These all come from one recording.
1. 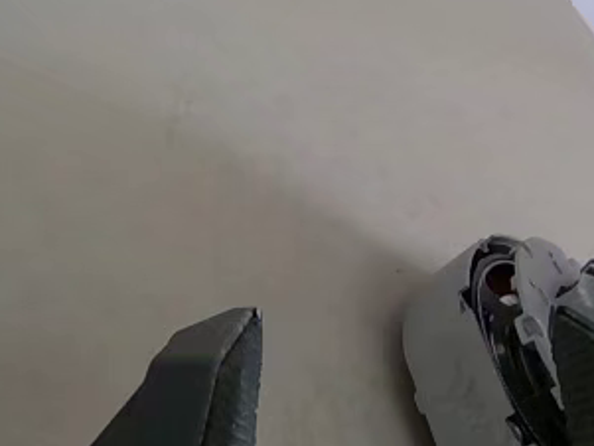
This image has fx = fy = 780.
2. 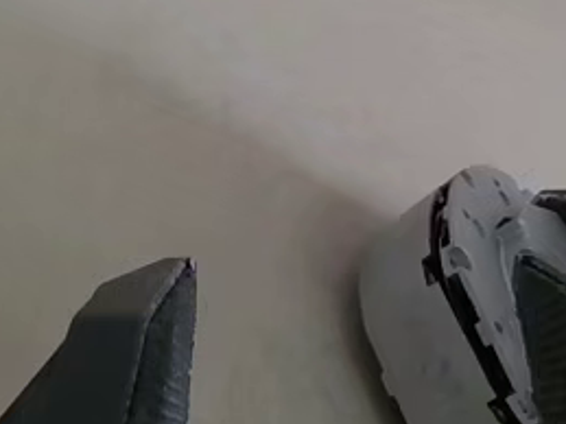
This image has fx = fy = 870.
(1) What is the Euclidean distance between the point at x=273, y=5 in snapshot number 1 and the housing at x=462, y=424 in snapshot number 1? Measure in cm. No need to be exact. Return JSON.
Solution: {"value_cm": 17}
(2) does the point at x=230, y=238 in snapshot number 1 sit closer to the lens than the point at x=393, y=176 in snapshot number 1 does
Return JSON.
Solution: {"value": true}
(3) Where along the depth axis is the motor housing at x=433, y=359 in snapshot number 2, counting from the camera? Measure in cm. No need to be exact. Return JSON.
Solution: {"value_cm": 19}
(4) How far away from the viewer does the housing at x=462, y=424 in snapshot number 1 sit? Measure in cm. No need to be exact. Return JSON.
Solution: {"value_cm": 18}
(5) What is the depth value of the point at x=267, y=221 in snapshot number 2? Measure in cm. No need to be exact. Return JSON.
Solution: {"value_cm": 21}
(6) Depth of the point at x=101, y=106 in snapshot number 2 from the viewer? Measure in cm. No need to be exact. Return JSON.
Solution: {"value_cm": 19}
